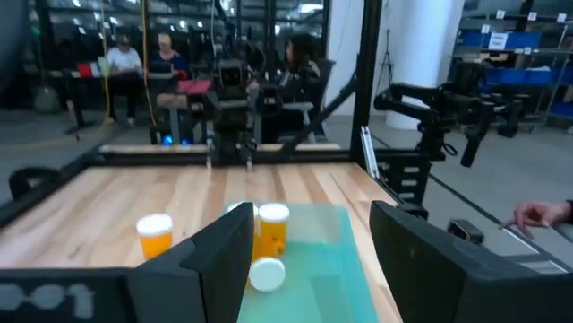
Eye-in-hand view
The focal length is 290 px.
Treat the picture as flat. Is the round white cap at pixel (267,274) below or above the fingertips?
Below.
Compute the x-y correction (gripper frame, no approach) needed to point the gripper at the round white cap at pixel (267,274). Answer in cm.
3.8 centimeters left, 20.1 centimeters down.
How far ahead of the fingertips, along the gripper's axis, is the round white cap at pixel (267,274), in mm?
~202 millimeters.
